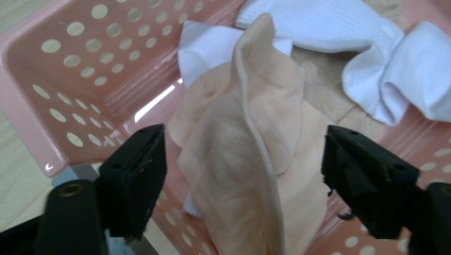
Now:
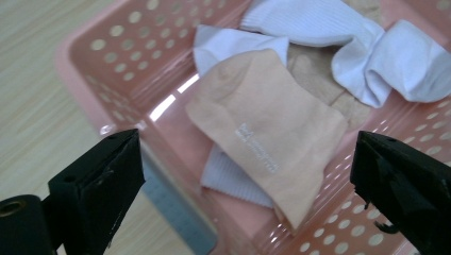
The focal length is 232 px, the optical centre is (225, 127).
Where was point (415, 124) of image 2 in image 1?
[434, 147]
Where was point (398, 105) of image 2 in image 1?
[414, 123]
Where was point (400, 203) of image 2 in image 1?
on the gripper
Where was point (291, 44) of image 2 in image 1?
[295, 47]
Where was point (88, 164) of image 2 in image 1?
on the gripper
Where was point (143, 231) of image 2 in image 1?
out of view
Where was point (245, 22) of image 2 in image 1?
[241, 19]
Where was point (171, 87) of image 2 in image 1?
[154, 92]
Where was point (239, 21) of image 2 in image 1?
[235, 17]
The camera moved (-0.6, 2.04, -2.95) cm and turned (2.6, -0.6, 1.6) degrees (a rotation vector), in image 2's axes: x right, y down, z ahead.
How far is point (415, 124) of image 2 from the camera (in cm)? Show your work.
In image 1: (434, 147)
Lens distortion: small
Without the rotation = (434, 147) rotated by (-2.6, 0.6, -1.6) degrees = (440, 152)
Parallax in y = 152 − 124 = 28 px
Pixels from centre = 152 − 127 = 25 px
Depth = (focal length × move down − pixels from centre × move ahead) / parallax = (232 × 2.04 − 25 × (-2.95)) / 28 = (473.28 − (-73.75)) / 28 = 547.03 / 28 = 19.5 cm
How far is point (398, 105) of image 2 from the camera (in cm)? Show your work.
In image 1: (414, 123)
Lens distortion: small
Without the rotation = (414, 123) rotated by (-2.6, 0.6, -1.6) degrees = (418, 128)
Parallax in y = 128 − 105 = 23 px
Pixels from centre = 128 − 127 = 1 px
Depth = (focal length × move down − pixels from centre × move ahead) / parallax = (232 × 2.04 − 1 × (-2.95)) / 23 = (473.28 − (-2.95)) / 23 = 476.23 / 23 = 20.7 cm
